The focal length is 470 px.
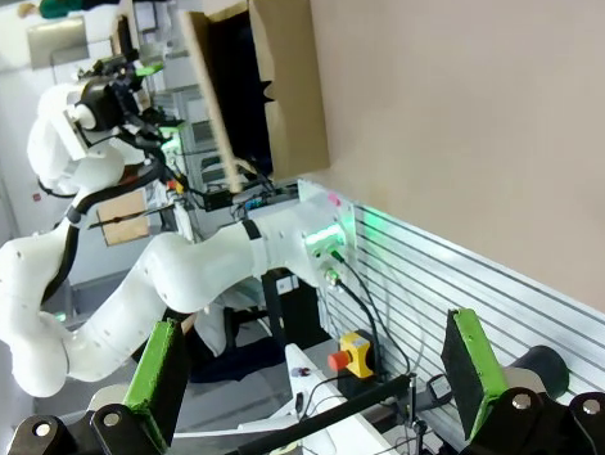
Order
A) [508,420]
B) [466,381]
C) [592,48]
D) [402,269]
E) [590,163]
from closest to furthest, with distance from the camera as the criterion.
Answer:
[508,420] → [466,381] → [592,48] → [590,163] → [402,269]

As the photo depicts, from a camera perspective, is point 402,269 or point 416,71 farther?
point 402,269

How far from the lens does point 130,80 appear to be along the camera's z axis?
62.2cm

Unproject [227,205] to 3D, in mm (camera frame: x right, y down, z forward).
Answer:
(-439, -131, 2732)

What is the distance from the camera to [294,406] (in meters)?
1.208

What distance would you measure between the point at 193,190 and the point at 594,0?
8.249 feet

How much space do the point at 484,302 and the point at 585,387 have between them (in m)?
0.197

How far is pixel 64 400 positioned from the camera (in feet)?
12.495

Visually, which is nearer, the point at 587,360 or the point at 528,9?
the point at 528,9

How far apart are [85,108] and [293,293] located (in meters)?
1.907

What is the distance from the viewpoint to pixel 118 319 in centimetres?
81.1

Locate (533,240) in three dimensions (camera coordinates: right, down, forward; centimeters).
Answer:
(19.1, 1.2, 35.5)

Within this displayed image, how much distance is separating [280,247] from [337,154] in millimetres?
346

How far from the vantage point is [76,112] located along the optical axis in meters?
0.633

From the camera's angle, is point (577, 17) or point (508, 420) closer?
point (508, 420)

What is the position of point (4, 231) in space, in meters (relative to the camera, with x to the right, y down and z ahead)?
(-3.483, 0.081, 4.713)

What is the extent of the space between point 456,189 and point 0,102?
640.0cm

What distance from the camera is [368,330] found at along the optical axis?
0.999 m

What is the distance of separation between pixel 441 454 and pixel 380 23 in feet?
2.488

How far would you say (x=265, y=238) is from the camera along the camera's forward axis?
90.5 centimetres

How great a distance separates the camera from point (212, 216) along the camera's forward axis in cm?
274.8

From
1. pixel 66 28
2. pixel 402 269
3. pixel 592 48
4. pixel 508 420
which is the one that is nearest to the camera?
pixel 508 420

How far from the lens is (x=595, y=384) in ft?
1.540
